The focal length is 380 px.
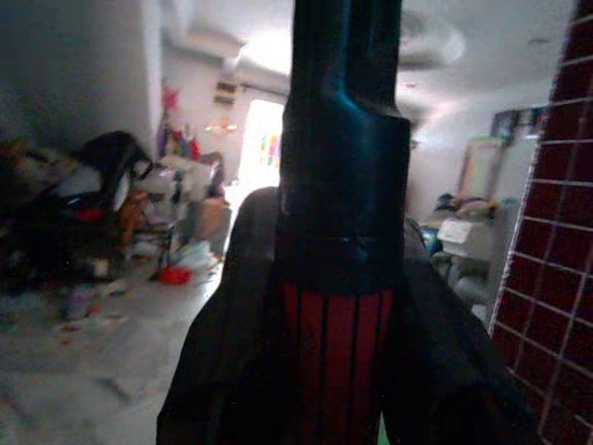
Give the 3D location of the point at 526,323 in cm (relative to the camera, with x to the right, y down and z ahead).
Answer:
(28.9, 13.0, 47.7)

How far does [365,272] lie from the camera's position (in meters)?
0.07

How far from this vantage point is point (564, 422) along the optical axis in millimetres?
412

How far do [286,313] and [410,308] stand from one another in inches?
0.79

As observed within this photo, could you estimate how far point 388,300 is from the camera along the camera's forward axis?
0.220 feet

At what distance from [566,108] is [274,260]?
0.56 m

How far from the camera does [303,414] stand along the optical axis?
6.8 centimetres

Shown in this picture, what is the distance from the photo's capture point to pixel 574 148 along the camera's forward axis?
1.522 feet

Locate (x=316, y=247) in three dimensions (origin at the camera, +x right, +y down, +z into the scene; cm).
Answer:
(0.3, 0.4, 6.1)

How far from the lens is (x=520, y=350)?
47.8cm

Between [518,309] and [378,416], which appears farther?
[518,309]

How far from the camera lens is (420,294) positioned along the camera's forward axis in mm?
60

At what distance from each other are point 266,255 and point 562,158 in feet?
1.75

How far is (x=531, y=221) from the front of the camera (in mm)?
503

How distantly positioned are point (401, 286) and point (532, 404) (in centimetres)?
50.9

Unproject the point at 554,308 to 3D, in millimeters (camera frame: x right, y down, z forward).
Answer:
(302, 103, 445)

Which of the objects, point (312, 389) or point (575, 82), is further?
point (575, 82)

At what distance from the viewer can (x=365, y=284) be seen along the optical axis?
6.5 centimetres
